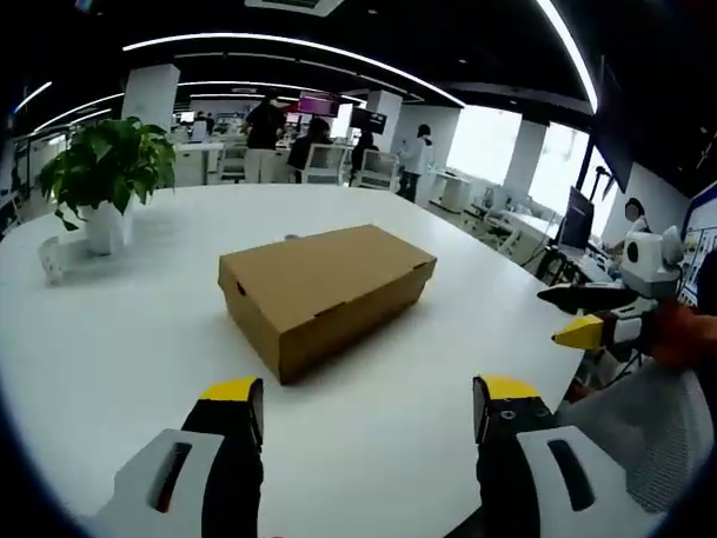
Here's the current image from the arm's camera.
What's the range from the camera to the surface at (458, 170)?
16.7 ft.
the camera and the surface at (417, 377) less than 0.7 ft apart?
No.
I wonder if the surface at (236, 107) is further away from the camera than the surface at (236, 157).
Yes.
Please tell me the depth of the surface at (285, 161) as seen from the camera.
9.0 ft.
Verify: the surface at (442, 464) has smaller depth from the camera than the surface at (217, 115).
Yes.
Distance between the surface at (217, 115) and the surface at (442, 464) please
23.1 ft.
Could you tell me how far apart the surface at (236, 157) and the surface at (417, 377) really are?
10.4 ft.
